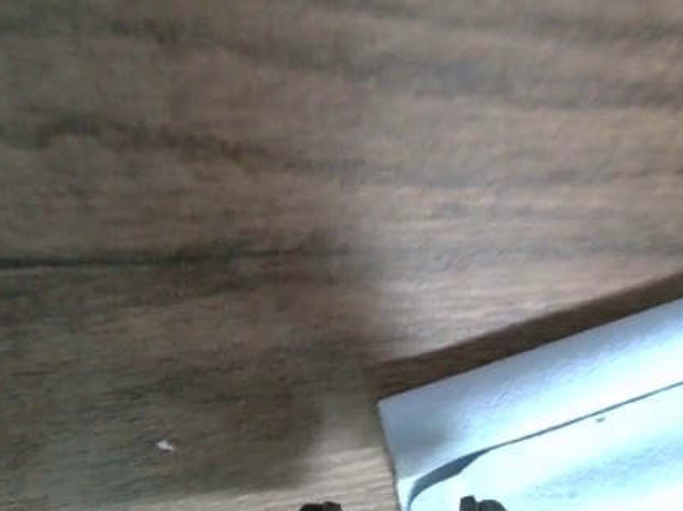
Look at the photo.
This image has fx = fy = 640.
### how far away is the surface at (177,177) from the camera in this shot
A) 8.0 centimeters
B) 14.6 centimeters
A) 8.0 centimeters

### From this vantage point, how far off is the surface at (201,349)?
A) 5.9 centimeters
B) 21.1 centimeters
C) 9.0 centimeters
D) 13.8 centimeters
C) 9.0 centimeters

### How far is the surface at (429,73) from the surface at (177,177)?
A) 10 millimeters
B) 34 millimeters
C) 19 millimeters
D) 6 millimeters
B) 34 millimeters

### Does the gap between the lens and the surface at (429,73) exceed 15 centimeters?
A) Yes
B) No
B) No

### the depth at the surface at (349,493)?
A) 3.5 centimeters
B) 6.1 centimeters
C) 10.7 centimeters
C) 10.7 centimeters

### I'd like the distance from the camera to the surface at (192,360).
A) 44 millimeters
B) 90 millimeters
B) 90 millimeters

